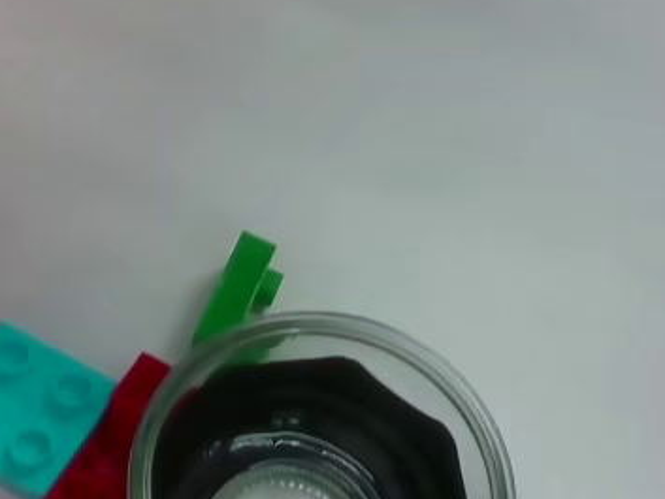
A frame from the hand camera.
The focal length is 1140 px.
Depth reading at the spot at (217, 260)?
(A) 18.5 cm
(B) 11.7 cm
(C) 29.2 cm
C
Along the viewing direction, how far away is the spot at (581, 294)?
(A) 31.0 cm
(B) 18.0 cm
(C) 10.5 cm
A
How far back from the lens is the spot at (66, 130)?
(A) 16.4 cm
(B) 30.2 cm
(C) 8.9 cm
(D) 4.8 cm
B
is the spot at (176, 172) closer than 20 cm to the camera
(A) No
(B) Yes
A
